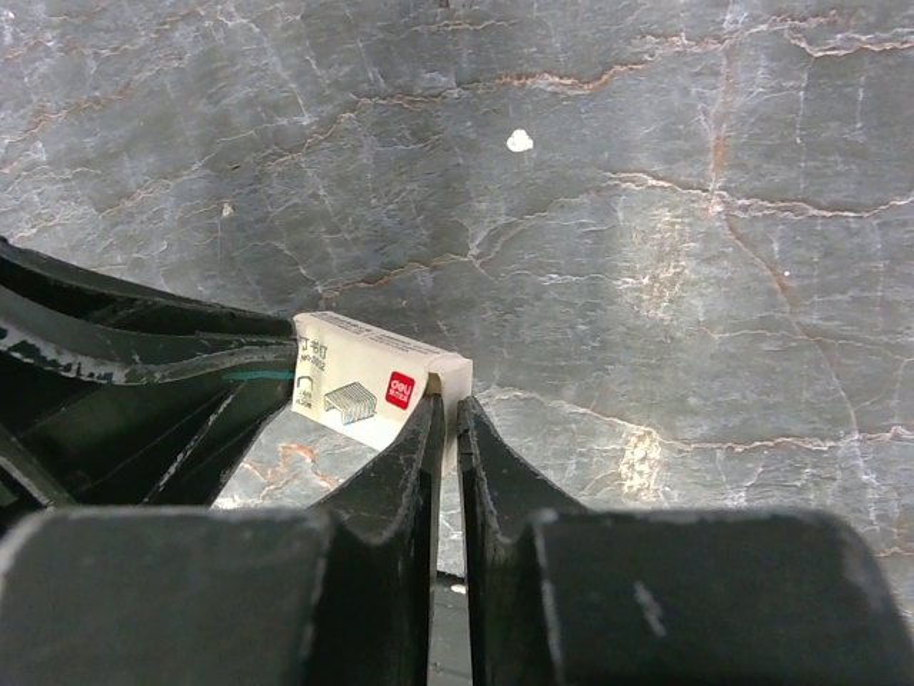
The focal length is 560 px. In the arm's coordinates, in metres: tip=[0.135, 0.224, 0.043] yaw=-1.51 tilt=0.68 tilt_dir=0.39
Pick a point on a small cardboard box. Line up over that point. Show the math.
Small cardboard box: pixel (363, 378)
Going straight down, the gripper lands at: (473, 373)
Gap right in the image ~ -0.025 m
Gap up in the image ~ 0.007 m
Image right, in the arm's axes = (cos(yaw), sin(yaw)) = (cos(-1.51), sin(-1.51)) = (0.061, -0.998)
Image up, in the arm's axes = (-sin(yaw), cos(yaw)) = (0.998, 0.061)
Move = gap right * image right + gap up * image up = -0.025 * (0.061, -0.998) + 0.007 * (0.998, 0.061) = (0.005, 0.025) m
Goal = tip + move = (0.135, 0.224) + (0.005, 0.025) = (0.140, 0.249) m
Length of the move = sqrt(0.005**2 + 0.025**2) = 0.025 m
Lined up before moving (within 0.02 m)? 0.025 >= 0.02, so no
